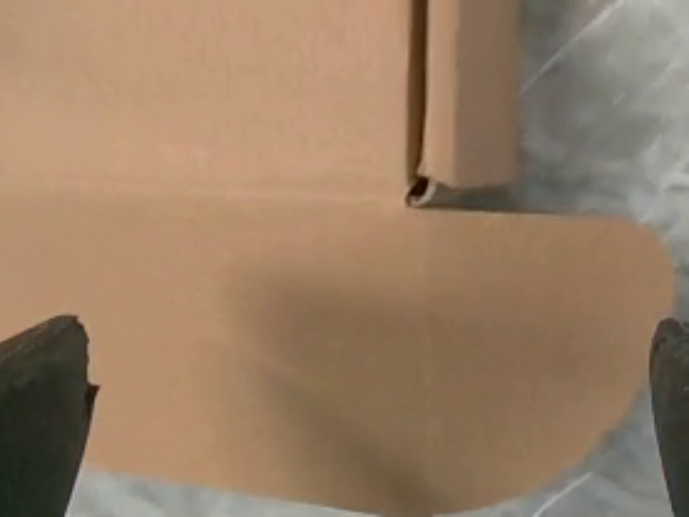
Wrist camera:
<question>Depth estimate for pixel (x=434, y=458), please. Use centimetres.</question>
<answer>The camera is 17.0 centimetres from pixel (x=434, y=458).</answer>
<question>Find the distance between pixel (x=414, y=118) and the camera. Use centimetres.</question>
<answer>Estimated at 15.7 centimetres.</answer>
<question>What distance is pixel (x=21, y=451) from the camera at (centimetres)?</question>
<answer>Roughly 12.6 centimetres from the viewpoint.</answer>
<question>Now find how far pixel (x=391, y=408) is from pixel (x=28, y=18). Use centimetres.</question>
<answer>The distance is about 9.7 centimetres.</answer>
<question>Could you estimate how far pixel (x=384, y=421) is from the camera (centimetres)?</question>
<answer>I'd estimate 17.0 centimetres.</answer>
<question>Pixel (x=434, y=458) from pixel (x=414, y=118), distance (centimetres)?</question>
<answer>My estimate is 5.9 centimetres.</answer>
